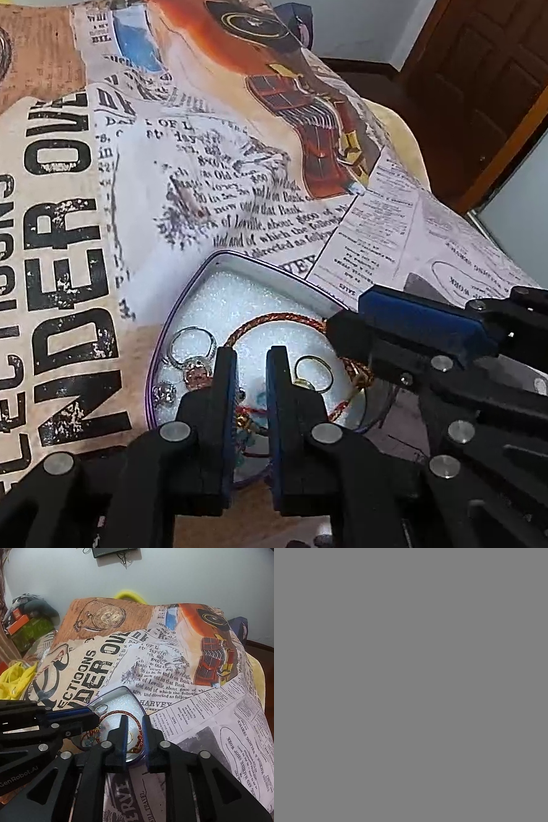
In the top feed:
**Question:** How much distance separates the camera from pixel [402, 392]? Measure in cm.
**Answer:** 18.5 centimeters

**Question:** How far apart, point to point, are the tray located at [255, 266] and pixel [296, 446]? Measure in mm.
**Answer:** 104 millimeters

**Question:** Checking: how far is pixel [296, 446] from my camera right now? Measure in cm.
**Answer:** 8.0 centimeters

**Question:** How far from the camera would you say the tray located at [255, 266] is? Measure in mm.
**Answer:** 174 millimeters

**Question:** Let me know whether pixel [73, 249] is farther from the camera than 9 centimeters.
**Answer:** Yes

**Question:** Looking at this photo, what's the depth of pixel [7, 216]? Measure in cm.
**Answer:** 16.2 centimeters

